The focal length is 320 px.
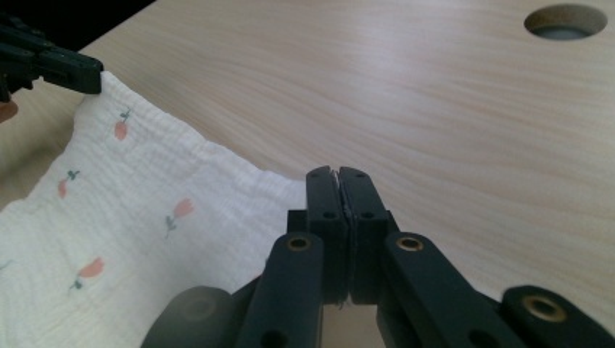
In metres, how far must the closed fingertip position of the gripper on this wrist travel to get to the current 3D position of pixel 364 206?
0.030

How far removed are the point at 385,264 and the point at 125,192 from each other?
232 mm

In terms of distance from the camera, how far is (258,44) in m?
0.338

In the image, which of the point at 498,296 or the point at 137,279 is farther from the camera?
the point at 137,279

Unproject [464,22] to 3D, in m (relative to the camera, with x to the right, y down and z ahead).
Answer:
(0.135, -0.129, 0.267)

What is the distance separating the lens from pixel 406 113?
222 millimetres

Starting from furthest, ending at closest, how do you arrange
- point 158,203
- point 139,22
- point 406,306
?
1. point 139,22
2. point 158,203
3. point 406,306

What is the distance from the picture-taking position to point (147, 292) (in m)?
0.186

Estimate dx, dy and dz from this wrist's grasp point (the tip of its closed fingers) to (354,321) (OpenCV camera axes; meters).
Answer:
(0.014, 0.064, 0.037)

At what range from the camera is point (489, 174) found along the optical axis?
17.7 cm

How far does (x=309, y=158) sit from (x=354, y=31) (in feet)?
0.521

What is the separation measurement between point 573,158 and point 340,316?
15.1 centimetres

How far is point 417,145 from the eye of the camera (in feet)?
0.665

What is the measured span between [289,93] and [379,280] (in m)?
0.218

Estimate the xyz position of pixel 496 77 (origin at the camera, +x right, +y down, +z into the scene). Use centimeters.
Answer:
(13.3, -6.7, 21.9)

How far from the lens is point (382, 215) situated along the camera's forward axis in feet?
0.260

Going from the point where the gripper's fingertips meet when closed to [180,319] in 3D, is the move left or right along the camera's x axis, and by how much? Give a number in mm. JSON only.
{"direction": "left", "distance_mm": 30}

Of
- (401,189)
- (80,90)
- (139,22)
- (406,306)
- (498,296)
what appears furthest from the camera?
(139,22)

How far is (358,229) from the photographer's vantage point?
0.254 ft

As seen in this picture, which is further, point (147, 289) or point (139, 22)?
point (139, 22)

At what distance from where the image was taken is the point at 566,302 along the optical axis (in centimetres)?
5.5

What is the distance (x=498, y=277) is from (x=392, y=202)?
63 mm

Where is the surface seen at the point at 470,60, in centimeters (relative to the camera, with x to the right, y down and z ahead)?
(12.4, -8.6, 23.7)

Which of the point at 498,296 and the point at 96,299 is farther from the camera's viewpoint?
the point at 96,299

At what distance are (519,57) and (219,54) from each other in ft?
0.928

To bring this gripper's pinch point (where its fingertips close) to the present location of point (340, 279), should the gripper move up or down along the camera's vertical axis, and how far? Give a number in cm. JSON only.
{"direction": "down", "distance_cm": 2.1}

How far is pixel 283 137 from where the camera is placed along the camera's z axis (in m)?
0.241
